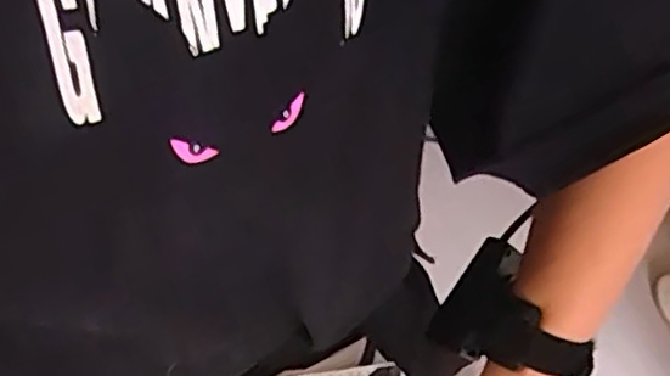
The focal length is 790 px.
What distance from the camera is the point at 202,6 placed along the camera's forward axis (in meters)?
0.20

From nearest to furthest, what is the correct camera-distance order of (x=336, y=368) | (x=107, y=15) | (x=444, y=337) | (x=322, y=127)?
1. (x=107, y=15)
2. (x=322, y=127)
3. (x=336, y=368)
4. (x=444, y=337)

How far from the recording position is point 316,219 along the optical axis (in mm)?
261

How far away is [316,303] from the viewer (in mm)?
299

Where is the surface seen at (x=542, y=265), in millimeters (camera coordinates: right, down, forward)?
(103, 39, 385)

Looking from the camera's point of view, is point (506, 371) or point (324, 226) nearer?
point (324, 226)

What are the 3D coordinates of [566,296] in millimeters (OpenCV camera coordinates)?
(112, 52, 376)

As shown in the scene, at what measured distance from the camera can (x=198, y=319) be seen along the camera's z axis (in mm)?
272

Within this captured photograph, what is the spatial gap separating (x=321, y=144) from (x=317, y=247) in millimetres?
44

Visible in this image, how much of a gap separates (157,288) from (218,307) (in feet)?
0.08

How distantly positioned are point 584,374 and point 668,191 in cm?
10.2

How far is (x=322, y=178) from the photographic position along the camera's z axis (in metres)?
0.25

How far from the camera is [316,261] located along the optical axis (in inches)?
10.87

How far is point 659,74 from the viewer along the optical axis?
32.0 cm

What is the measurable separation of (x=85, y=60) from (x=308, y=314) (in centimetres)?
14.0

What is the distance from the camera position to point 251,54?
0.21m

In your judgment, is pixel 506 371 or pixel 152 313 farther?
pixel 506 371

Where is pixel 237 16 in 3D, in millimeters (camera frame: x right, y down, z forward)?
(-24, -42, 201)

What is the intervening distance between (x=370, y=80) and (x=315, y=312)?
10.1 cm

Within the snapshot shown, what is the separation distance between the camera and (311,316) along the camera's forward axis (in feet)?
1.00

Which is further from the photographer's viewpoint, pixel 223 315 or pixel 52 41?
pixel 223 315

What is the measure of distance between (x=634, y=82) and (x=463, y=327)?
0.586 ft

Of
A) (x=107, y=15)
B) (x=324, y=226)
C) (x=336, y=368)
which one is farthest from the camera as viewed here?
(x=336, y=368)
